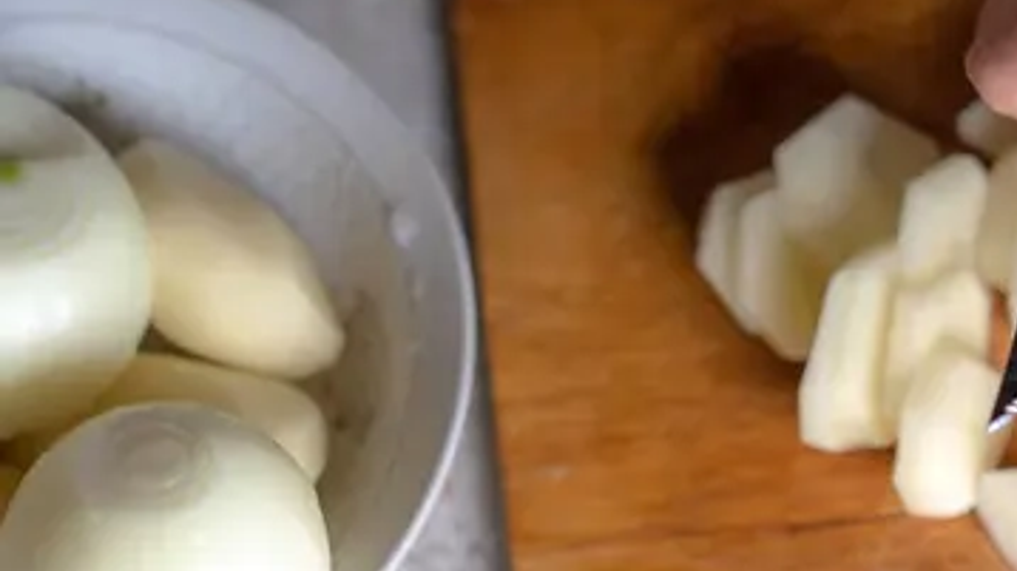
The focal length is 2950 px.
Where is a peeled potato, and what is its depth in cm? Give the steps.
Location: (228, 268)
Edge pixels: (132, 149), (313, 373)
Size in the image = √((313 − 132)² + (373 − 149)²) = 288 px
Real size ≈ 6.5 cm
Distance from the camera = focal length × real size ÷ size in the image = 2950 × 6.5 ÷ 288 = 66.6 cm
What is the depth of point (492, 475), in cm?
73.5
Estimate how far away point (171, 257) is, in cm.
65.5
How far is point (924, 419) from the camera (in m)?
0.71
